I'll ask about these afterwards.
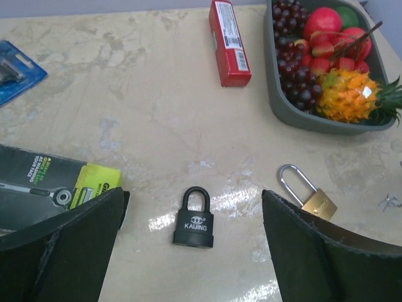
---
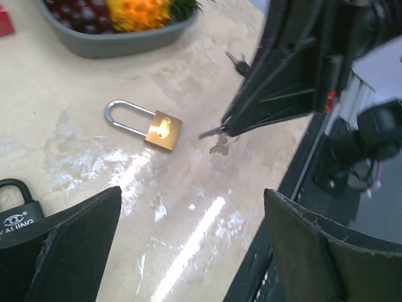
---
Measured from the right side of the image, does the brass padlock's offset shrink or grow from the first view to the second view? Grow
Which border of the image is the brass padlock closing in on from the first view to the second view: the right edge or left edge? Left edge
